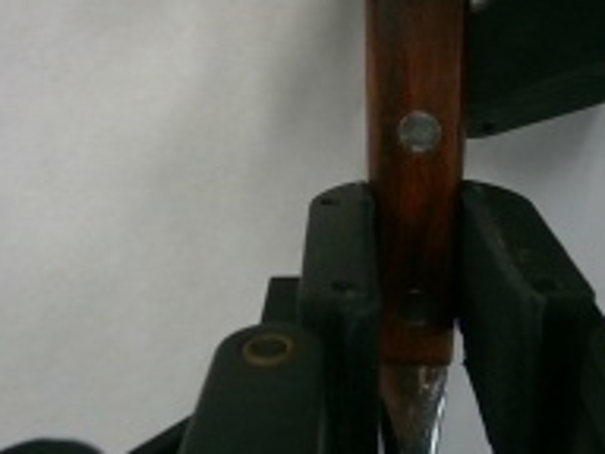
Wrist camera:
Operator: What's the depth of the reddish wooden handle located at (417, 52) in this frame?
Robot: roughly 81mm
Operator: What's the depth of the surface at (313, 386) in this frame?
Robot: roughly 62mm
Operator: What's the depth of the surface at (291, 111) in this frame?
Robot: roughly 128mm
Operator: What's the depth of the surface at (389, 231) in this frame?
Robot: roughly 88mm
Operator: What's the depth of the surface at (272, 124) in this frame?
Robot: roughly 128mm
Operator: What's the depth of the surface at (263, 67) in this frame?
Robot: roughly 128mm
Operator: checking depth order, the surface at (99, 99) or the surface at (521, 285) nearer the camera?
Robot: the surface at (521, 285)
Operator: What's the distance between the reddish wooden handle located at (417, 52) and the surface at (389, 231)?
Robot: roughly 23mm
